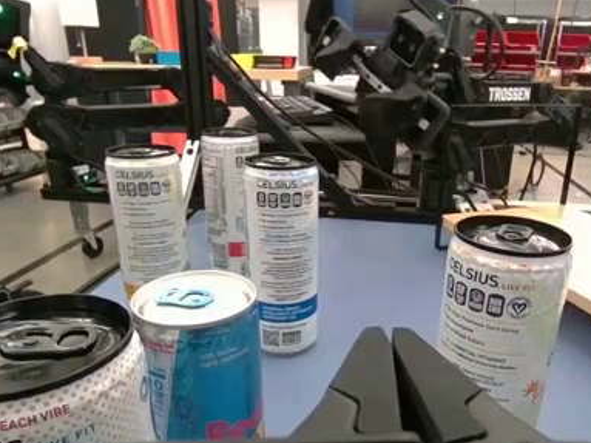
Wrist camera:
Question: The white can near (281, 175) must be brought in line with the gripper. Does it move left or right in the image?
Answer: Right.

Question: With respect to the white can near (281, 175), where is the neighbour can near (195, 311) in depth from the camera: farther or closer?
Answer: Closer.

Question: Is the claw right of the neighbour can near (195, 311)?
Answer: Yes.

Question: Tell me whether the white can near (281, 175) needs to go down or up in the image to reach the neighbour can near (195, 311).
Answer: Down.

